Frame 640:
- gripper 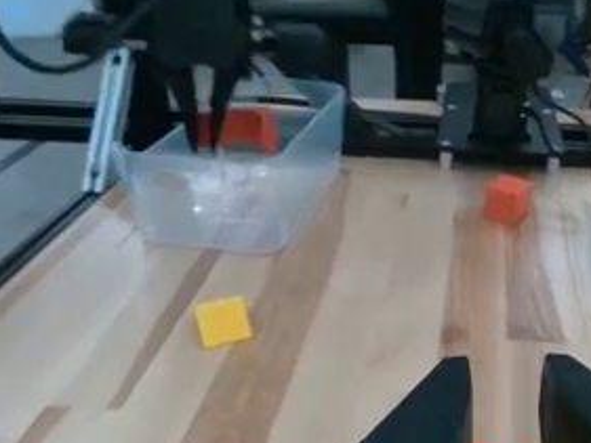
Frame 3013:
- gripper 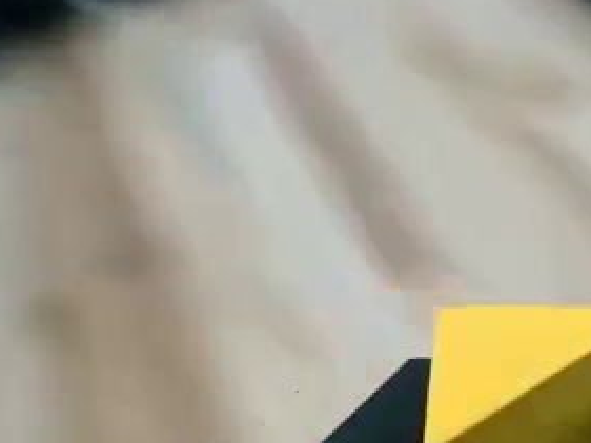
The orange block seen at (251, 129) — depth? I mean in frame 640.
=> ~67.8 centimeters
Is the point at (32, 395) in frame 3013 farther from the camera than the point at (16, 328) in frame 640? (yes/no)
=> no
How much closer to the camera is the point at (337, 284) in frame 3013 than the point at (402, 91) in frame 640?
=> 80.9 centimeters
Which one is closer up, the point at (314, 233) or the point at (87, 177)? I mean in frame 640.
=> the point at (314, 233)
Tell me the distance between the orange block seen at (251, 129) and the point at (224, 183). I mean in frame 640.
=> ~15.4 centimeters
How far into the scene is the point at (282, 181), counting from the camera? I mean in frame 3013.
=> ~41.8 centimeters
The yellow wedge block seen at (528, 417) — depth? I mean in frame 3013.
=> ~7.1 centimeters
